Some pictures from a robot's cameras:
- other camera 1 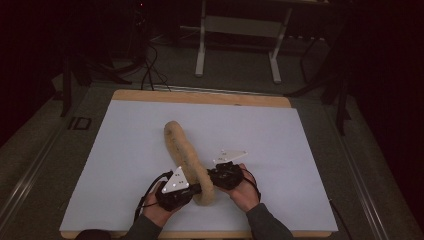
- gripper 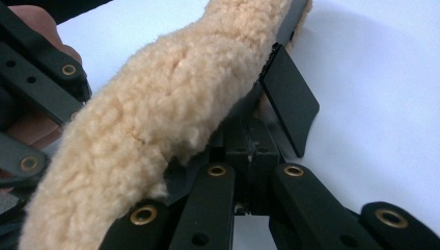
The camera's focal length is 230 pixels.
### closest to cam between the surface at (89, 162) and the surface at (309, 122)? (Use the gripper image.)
surface at (89, 162)

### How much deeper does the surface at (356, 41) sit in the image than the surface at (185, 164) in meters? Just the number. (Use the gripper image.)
0.150

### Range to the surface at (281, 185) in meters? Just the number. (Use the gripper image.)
0.066

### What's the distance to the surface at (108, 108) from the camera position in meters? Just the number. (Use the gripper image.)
0.081

